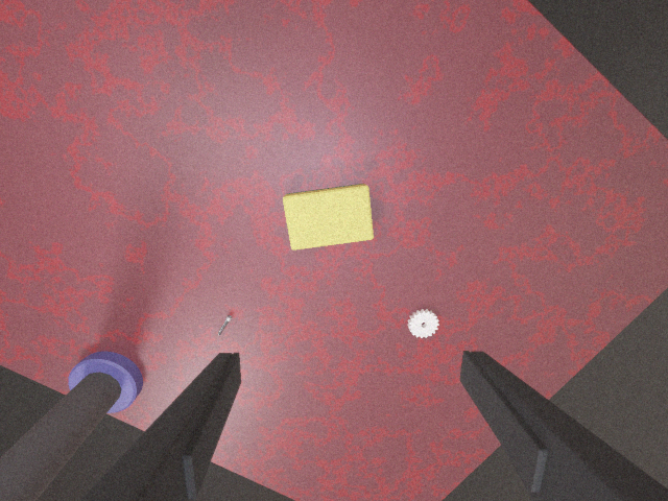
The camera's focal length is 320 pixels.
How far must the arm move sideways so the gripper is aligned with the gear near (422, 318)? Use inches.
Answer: My estimate is 4.9 in to the right.
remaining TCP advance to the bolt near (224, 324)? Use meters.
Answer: 0.300 m from the fingertips.
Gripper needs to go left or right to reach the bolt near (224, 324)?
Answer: Hmm, left.
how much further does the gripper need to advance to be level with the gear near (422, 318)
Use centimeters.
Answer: Something like 29.9 cm.
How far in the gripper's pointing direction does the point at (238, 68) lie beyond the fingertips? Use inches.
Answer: 11.4 in.
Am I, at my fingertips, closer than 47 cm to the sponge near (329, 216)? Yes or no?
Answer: yes
